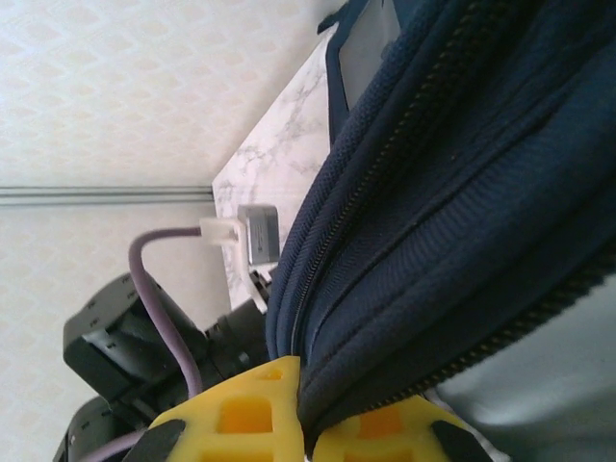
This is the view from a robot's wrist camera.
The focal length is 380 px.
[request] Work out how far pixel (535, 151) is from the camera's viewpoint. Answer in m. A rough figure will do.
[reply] I'd say 0.04 m.
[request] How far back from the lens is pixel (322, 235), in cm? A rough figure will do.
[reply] Somewhere near 8 cm.
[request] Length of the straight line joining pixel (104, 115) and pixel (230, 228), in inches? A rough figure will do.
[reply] I'd say 16 in.
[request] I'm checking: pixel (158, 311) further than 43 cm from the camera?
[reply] no
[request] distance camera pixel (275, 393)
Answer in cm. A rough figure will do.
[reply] The depth is 7 cm.
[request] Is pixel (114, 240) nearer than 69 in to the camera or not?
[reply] yes
